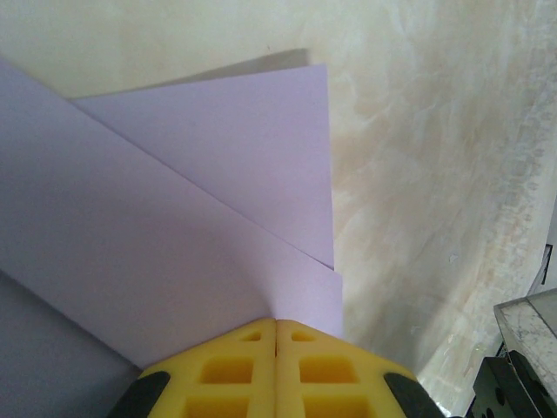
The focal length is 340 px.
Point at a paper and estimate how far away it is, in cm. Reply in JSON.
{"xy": [124, 246], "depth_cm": 6.0}
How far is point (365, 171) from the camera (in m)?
0.114
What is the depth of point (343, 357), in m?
0.071
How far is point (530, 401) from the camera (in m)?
0.134
